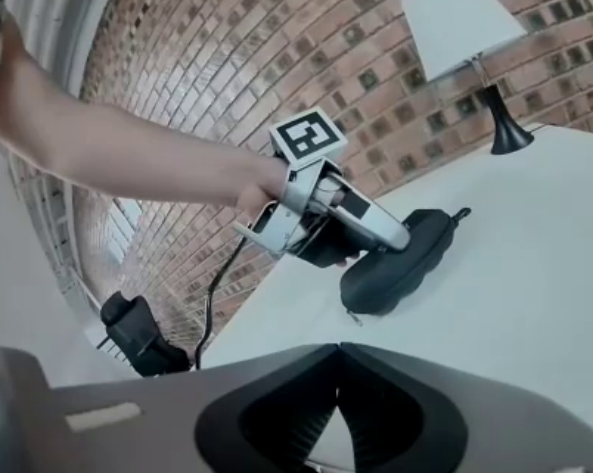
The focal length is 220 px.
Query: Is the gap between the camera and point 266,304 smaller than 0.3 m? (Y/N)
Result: N
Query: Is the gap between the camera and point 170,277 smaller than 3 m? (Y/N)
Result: Y
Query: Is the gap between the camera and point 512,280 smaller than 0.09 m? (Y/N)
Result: N
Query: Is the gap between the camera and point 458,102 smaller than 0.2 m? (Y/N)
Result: N
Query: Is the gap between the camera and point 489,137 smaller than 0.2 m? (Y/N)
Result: N
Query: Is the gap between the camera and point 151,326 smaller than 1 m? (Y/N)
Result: N
